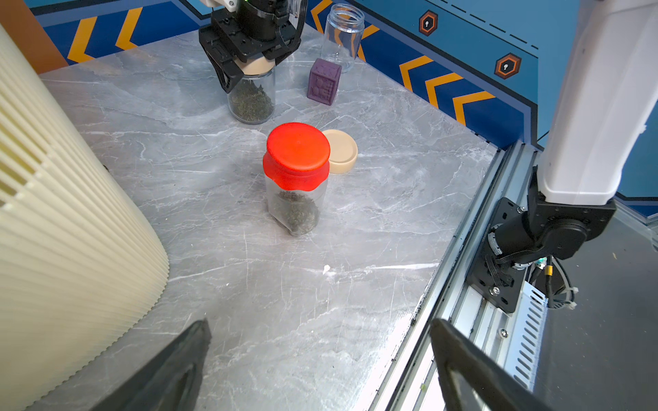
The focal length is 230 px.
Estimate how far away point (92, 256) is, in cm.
15.3
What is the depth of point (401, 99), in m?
0.544
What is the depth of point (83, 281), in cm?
15.3
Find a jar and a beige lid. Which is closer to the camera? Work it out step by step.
Jar: at (295, 159), depth ≈ 22.4 cm
Beige lid: at (341, 141), depth ≈ 41.3 cm
Compare the depths: 22.4 < 41.3
Closer: jar
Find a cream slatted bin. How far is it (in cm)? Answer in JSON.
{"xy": [85, 263], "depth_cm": 14.9}
